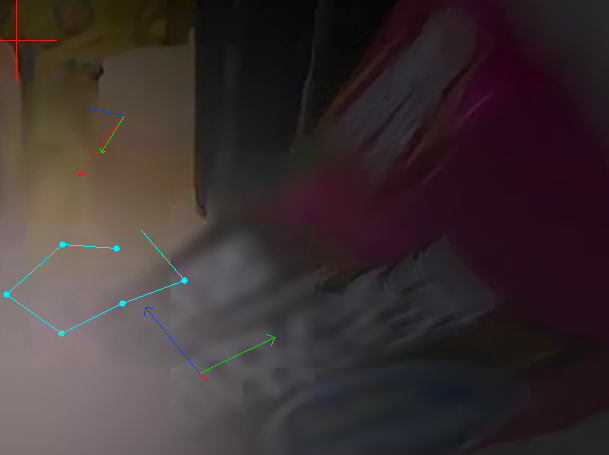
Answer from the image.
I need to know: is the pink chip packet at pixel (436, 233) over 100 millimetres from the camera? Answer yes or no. Yes.
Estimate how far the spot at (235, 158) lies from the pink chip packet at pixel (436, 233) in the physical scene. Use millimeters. 95
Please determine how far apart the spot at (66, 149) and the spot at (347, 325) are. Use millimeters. 102
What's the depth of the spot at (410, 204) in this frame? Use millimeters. 165
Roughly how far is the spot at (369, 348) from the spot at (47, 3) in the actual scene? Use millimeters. 133
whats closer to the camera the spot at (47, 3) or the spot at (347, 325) spot at (47, 3)
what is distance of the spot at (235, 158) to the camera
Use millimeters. 79
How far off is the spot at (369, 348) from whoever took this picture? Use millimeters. 191
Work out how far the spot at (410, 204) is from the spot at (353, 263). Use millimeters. 18
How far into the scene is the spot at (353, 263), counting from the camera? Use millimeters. 176
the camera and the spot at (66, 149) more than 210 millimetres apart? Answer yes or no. No.
